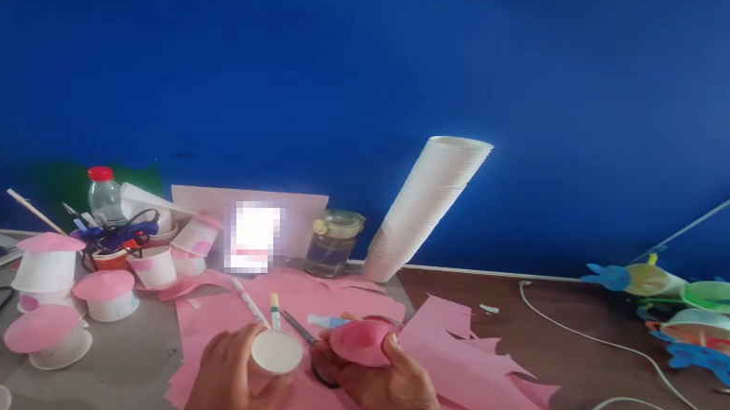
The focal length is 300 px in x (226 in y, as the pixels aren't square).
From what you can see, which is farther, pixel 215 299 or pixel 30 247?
pixel 215 299

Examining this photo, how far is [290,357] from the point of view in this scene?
27.6cm

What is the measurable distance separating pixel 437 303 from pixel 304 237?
0.260 meters

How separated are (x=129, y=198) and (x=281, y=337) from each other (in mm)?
330

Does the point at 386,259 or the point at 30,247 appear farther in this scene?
the point at 386,259

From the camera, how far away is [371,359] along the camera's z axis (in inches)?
12.81

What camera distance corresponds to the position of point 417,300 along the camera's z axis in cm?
55.1

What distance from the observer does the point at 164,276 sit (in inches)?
15.00

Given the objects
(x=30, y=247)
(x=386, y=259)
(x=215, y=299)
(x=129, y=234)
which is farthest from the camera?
(x=386, y=259)

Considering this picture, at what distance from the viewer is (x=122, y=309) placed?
1.059 ft

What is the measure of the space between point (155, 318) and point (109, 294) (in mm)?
84

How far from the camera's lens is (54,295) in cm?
25.3

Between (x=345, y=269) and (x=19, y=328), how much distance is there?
0.497 metres

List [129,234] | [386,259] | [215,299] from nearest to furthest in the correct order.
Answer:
[129,234], [215,299], [386,259]

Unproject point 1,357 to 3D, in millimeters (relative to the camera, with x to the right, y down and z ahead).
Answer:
(-421, 244, 215)

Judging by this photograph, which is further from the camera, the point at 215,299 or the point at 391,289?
the point at 391,289

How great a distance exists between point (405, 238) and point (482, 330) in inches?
8.57

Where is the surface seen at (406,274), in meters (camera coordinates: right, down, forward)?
(0.074, 0.176, 0.623)

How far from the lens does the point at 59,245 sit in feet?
0.850

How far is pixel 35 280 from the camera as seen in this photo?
0.239 meters

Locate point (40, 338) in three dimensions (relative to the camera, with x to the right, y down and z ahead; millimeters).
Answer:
(-337, 191, 212)

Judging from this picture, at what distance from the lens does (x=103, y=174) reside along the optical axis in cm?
34.6

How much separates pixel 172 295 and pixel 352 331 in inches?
10.82
